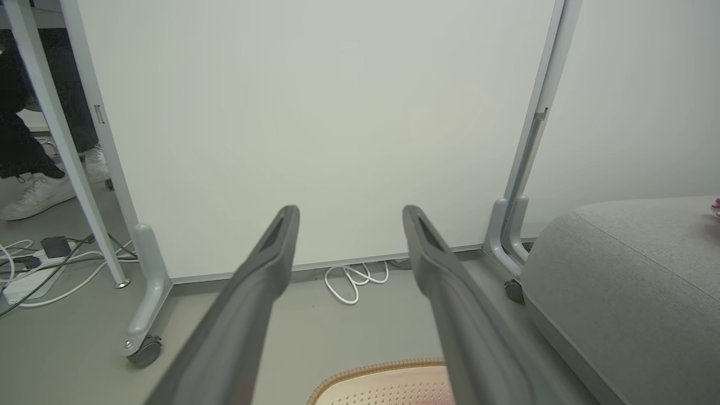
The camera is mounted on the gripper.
1. From where the camera is, is pixel column 125, row 31 the more distant one compared to pixel column 64, row 134? Reply YES or NO.
NO
2. Need to know how much deeper pixel column 61, row 188 is than pixel column 261, row 289.
Pixel column 61, row 188 sits 42.2 inches further back.
3. Checking: how far is pixel column 598, row 210 from my camera right now?
Its depth is about 21.2 inches.
4. Seen from the camera, which is farther off, pixel column 221, row 66 or pixel column 77, row 310?
Pixel column 77, row 310 sits farther back.
5. Quick check: how far is pixel column 221, row 66 from pixel column 261, row 289?
The distance is about 22.7 inches.
6. Determine the distance from pixel column 598, row 210 to pixel column 64, row 134.
Around 47.2 inches, point to point.
